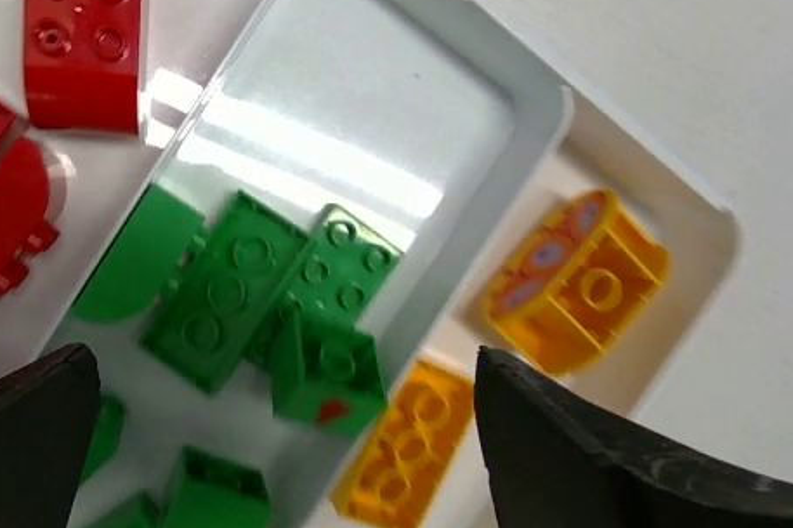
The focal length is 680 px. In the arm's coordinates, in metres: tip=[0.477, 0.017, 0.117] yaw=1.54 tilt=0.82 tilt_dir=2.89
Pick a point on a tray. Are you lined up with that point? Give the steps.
Tray: at (533, 124)
Spot straight below the gripper: (238, 315)
Offset right in the picture: about 0.104 m
Offset up in the picture: about 0.065 m
Picture right, in the arm's axes = (cos(yaw), sin(yaw)) = (cos(1.54), sin(1.54)) = (0.031, 1.000)
Picture up, in the arm's axes = (-sin(yaw), cos(yaw)) = (-1.000, 0.031)
Move = offset right * picture right + offset up * picture up = 0.104 * (0.031, 1.000) + 0.065 * (-1.000, 0.031) = (-0.062, 0.106) m
New position = tip + move = (0.477, 0.017) + (-0.062, 0.106) = (0.415, 0.123) m
Distance to move = sqrt((-0.062)^2 + 0.106^2) = 0.123 m
Lined up (within 0.02 m)? 0.123 >= 0.02, so no
